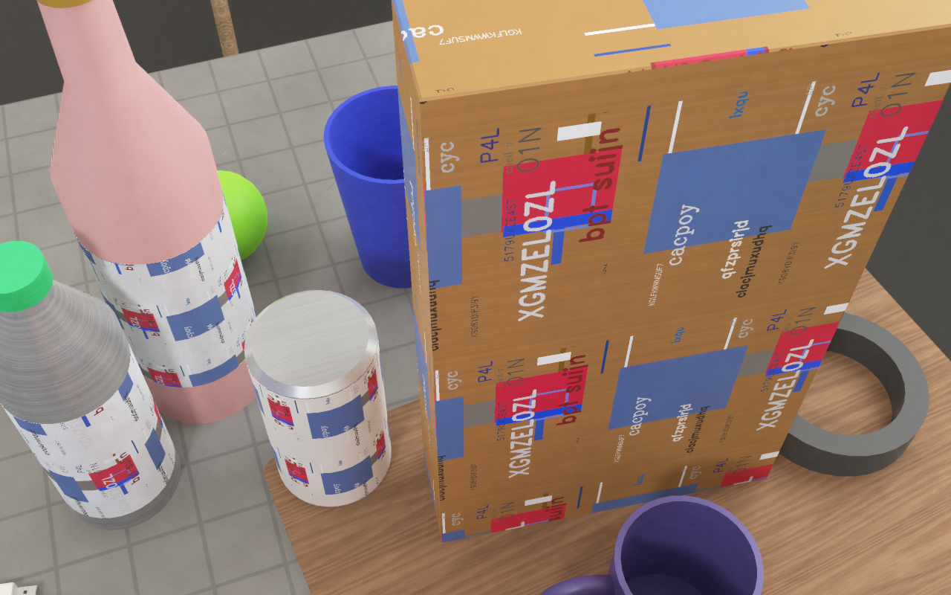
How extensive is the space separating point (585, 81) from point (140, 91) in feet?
0.751

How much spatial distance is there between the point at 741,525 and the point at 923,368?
0.234 metres

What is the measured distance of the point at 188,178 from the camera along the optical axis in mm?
495

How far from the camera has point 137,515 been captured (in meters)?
0.585

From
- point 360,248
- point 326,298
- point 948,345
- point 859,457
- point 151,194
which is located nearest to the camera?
point 151,194

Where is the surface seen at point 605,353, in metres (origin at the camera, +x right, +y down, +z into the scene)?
(0.058, 0.025, 0.466)

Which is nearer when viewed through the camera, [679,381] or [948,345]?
[679,381]

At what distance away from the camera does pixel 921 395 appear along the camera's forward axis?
61.5 centimetres

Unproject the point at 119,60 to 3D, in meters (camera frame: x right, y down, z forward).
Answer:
(-0.154, -0.102, 0.453)

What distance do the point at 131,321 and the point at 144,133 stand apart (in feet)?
0.405

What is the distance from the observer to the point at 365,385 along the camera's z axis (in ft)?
1.704

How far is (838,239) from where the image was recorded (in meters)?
0.435

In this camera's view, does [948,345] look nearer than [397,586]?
No

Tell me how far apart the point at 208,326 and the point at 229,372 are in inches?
1.89

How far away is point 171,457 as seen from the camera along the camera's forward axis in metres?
0.594

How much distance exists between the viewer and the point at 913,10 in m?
0.356

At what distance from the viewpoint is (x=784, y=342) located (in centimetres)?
49.1

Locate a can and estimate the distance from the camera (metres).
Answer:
[321, 395], 0.502 metres
